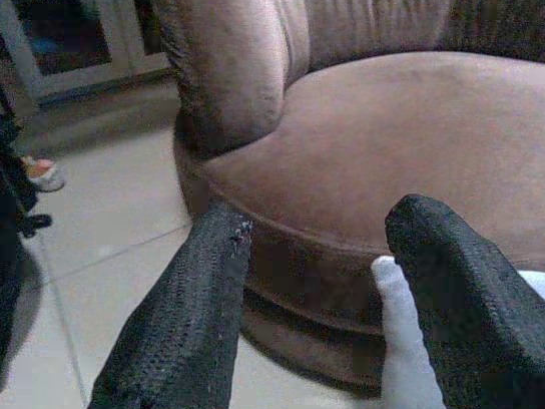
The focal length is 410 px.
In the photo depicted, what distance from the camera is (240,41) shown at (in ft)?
1.484

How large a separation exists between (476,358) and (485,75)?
68.8cm

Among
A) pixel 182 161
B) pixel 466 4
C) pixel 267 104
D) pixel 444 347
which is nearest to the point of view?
pixel 444 347

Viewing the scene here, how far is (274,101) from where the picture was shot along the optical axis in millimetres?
525

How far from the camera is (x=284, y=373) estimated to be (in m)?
0.669

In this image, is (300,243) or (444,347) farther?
(300,243)

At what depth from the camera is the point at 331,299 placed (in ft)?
1.541

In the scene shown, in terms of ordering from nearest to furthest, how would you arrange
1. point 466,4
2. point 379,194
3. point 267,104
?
point 379,194, point 267,104, point 466,4

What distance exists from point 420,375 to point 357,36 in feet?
1.989

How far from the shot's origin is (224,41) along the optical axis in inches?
17.44

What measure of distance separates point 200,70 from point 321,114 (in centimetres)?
18.9

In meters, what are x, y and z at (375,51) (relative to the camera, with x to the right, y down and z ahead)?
(0.200, -0.298, 0.783)

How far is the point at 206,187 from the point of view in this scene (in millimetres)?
537

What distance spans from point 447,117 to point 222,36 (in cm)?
29.6

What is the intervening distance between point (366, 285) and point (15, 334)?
2.179 ft

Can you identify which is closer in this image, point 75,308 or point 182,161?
point 182,161

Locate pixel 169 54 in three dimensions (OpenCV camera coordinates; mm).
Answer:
(-113, -165, 454)

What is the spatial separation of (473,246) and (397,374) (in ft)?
1.185

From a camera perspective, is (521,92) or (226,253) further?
(521,92)

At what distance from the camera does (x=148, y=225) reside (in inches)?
37.79

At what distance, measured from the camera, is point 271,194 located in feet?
1.542

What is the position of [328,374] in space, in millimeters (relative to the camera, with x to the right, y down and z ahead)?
(83, 253, 611)

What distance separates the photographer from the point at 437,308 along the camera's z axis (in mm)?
78
